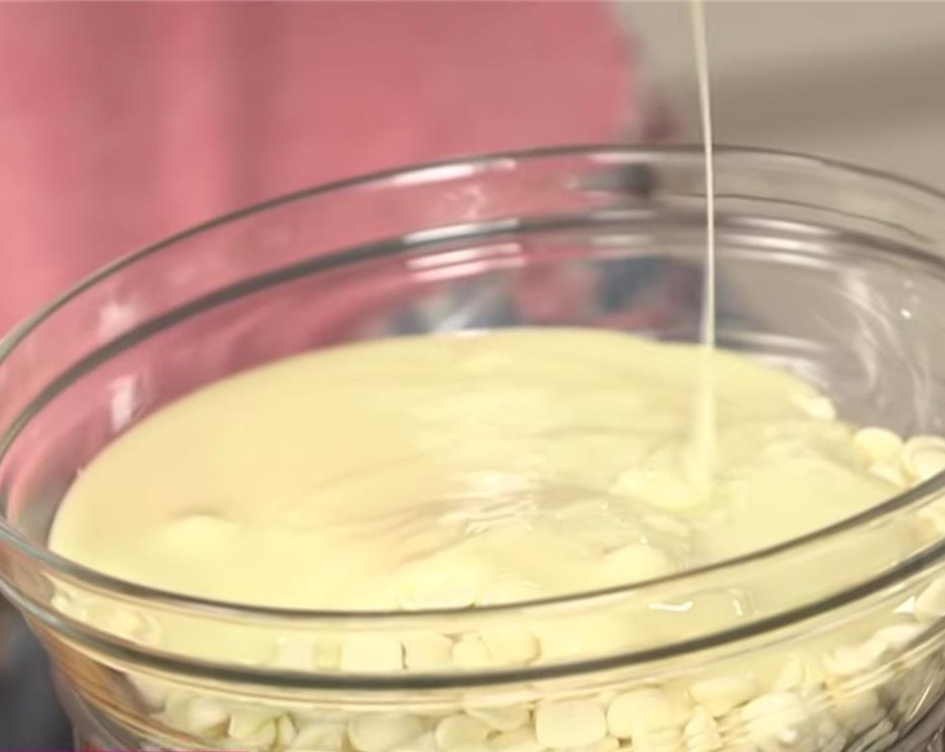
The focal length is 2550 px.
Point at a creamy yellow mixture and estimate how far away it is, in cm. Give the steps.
Position in the image: (459, 475)
Endpoints: (62, 508), (856, 448)
Size in the image = √((856 - 62)² + (508 - 448)²) = 796 px
Actual size ≈ 15.0 cm
Distance from the camera = focal length · actual size / size in the image = 2550 · 15.0 / 796 = 48.1 cm
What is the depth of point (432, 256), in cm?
57.0
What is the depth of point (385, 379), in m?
0.528
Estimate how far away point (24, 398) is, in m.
0.505
